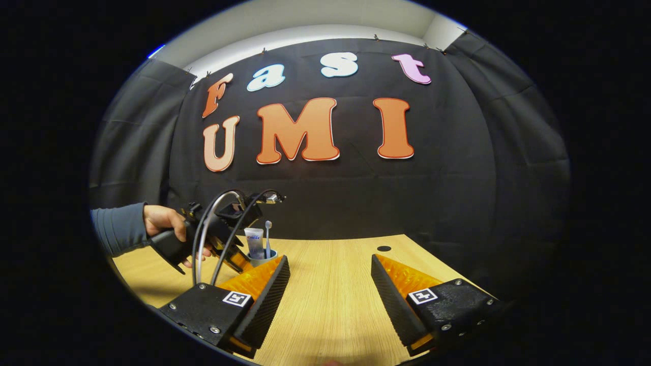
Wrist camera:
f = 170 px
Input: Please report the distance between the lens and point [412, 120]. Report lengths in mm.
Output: 585
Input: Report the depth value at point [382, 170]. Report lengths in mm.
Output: 623
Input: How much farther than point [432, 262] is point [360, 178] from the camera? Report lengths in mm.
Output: 267
